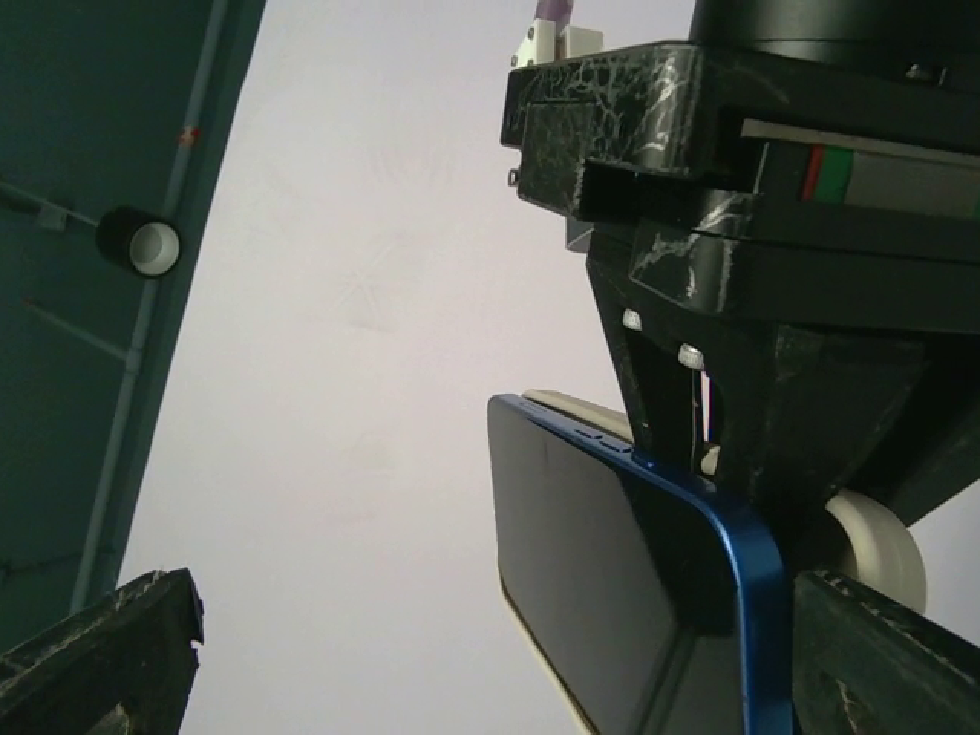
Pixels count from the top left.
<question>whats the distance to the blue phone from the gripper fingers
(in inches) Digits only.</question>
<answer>1.4</answer>
